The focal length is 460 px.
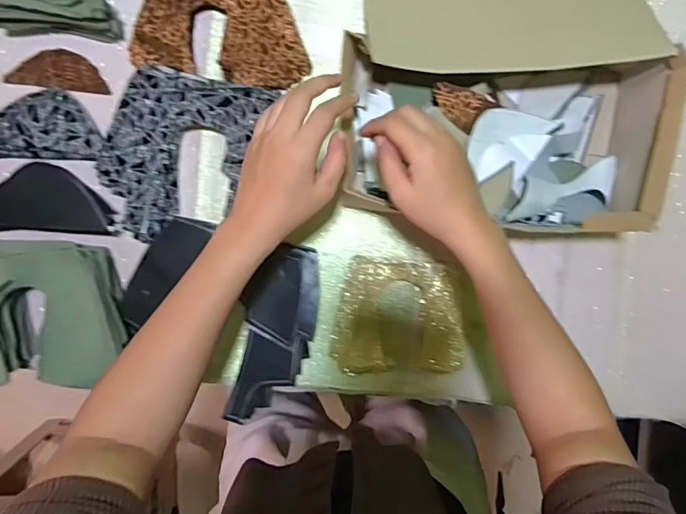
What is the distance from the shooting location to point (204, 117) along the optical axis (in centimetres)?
51.5

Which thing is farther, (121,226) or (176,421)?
(121,226)

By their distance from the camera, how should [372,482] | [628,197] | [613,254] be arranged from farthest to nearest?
[613,254]
[628,197]
[372,482]

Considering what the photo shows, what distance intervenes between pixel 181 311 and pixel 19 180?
0.304 meters

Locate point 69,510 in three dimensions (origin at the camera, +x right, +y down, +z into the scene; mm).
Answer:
(-155, 146, 281)

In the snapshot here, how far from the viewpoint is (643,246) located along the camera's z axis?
55.8 centimetres

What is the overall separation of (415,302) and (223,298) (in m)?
0.251

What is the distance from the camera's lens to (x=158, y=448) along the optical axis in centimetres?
35.8

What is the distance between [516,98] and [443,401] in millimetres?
376

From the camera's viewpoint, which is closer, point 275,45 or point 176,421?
point 176,421

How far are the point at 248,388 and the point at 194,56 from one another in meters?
0.379

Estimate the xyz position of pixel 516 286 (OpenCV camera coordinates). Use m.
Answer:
(0.138, 0.023, 0.358)

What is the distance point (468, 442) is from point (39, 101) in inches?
26.35

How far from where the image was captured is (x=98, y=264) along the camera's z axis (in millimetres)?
514

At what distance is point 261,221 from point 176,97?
0.775 feet

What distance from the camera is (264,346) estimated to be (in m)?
0.517

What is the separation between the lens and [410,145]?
1.157ft

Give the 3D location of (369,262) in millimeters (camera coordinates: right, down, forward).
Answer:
(32, 7, 543)

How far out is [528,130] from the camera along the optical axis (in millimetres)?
518

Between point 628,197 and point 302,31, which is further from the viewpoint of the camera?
point 302,31

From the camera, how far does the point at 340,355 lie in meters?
0.538

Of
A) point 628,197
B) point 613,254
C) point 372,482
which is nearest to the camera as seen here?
point 372,482

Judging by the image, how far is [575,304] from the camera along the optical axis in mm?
549
